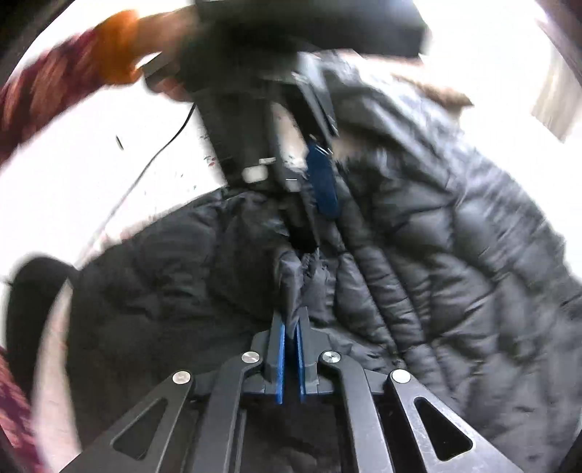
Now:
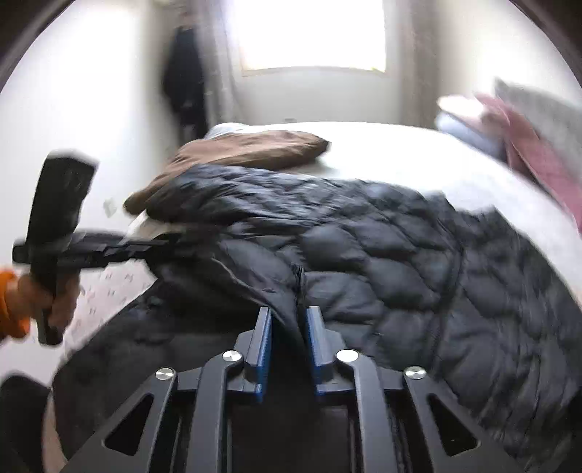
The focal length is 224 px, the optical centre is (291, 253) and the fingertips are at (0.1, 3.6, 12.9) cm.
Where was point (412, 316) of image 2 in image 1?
[508, 364]
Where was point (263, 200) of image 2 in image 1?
[419, 134]
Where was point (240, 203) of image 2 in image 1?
[394, 128]
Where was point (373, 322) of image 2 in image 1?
[482, 360]
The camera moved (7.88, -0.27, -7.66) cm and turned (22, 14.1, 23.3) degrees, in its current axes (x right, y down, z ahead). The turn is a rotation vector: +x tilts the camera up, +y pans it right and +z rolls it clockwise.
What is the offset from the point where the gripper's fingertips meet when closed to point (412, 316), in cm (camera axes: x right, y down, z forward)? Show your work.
In image 1: (508, 364)
Lens distortion: too large to triangulate
Depth by eye: about 19.9 cm
Right of the camera: about 12.5 cm
Down from the camera: about 6.5 cm
From the fingertips = (right, down, depth) - fingertips = (12.5, 6.5, 19.9) - (0.1, 3.6, 12.9) = (12.4, 2.9, 7.0) cm
Between the fingers? no
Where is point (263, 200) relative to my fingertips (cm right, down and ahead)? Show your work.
In image 1: (419, 134)
Lens distortion: too large to triangulate
Depth by eye: about 31.4 cm
Right of the camera = (x - centre x) * depth / focal length = (263 - 291) * 31.4 / 224 = -3.9 cm
Down from the camera = (y - centre y) * depth / focal length = (200 - 253) * 31.4 / 224 = -7.4 cm
From the fingertips = (right, down, depth) - fingertips = (-3.9, -7.4, 31.4) - (0.1, 3.6, 12.9) = (-4.0, -11.0, 18.5) cm
Between the fingers? no
